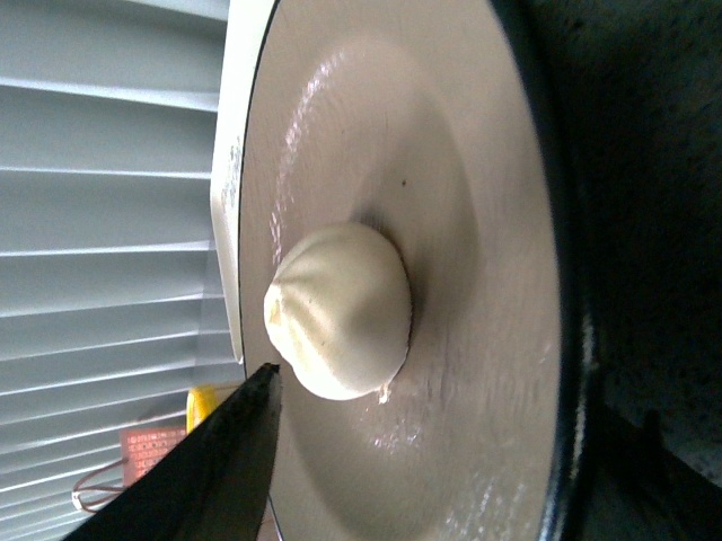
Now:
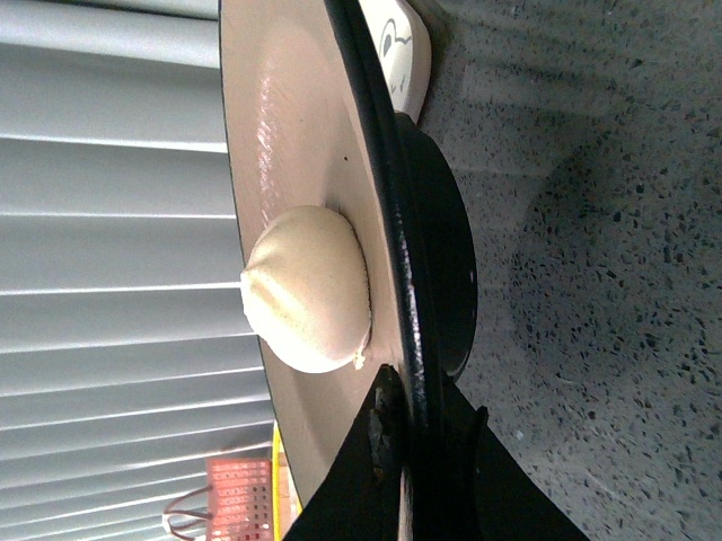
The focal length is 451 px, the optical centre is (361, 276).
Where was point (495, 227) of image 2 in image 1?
hidden
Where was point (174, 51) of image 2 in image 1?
out of view
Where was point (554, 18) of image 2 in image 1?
out of view
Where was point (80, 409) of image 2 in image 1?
out of view
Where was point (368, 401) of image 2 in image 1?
on the gripper
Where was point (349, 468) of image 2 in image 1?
on the gripper
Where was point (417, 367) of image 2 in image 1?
on the gripper
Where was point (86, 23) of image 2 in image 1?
out of view
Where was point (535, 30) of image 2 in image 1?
out of view
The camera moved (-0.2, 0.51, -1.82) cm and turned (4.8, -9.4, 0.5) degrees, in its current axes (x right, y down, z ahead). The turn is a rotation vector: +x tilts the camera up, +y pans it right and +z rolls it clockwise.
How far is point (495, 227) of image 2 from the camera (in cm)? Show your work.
Match in image 1: hidden, so can't triangulate
Depth by eye: about 19.2 cm
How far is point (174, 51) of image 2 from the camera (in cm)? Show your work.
Match in image 1: out of view, so can't triangulate
Depth by eye: about 47.7 cm
